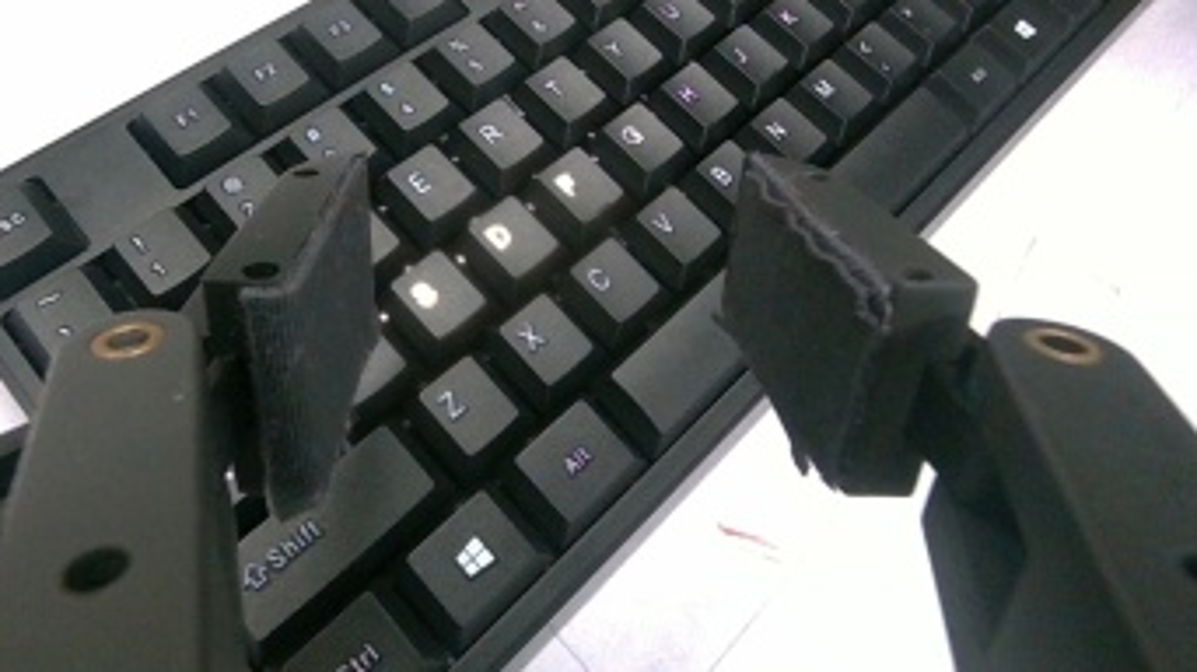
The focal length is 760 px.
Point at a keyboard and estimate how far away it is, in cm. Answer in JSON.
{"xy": [666, 19], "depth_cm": 17.5}
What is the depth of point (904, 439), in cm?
8.1
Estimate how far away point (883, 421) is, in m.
0.08
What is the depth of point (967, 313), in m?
0.07
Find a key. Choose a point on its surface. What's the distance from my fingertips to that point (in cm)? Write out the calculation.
Where the fingertips would meet: at (534, 250), depth ≈ 10.8 cm
Key: at (477, 561), depth ≈ 12.3 cm
Ahead = object depth − fingertip depth = 12.3 − 10.8 = 1.5 cm
Right of the fingertips ≈ -0.8 cm
Down from the fingertips ≈ 5.0 cm
Distance = √(ahead² + right² + down²) = √(1.5² + (-0.8)² + 5.0²) = 5.3 cm
